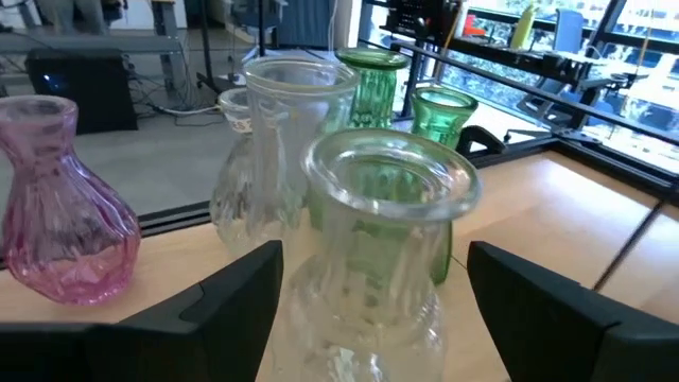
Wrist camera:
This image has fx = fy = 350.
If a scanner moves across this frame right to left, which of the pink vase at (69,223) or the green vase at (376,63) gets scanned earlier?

the green vase

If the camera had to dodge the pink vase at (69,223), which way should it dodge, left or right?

right

